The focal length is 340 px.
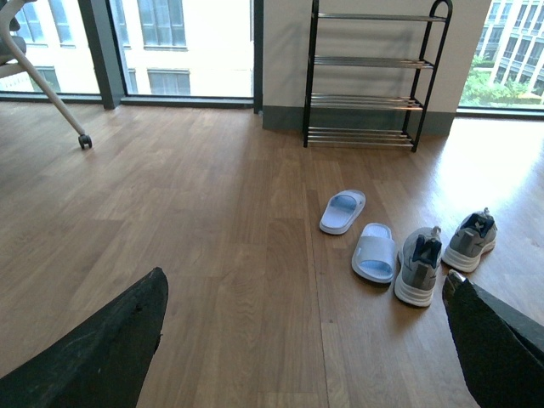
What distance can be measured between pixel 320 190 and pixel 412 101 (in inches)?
28.57

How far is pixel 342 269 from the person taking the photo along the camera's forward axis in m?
0.834

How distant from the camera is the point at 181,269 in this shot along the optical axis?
82.2 centimetres

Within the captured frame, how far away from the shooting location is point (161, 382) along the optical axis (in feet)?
1.923

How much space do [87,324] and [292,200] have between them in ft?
3.398

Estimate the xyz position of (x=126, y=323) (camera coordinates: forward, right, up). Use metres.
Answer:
(0.077, -0.033, -0.026)

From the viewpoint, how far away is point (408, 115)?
5.146ft

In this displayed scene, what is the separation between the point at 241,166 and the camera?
1319 millimetres

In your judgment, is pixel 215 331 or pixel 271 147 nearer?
pixel 215 331

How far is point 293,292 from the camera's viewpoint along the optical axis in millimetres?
763

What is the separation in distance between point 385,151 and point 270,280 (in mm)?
921

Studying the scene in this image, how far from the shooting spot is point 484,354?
0.081 meters

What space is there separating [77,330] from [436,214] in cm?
111.2

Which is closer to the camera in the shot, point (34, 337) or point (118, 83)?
point (34, 337)

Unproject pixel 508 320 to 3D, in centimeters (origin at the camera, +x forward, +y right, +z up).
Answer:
(7.7, 5.4, -2.6)

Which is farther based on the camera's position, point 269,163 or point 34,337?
point 269,163

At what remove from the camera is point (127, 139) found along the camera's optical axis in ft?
5.056

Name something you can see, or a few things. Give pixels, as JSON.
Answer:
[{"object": "wheeled chair leg", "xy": [48, 90]}, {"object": "black shoe rack", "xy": [370, 76]}]
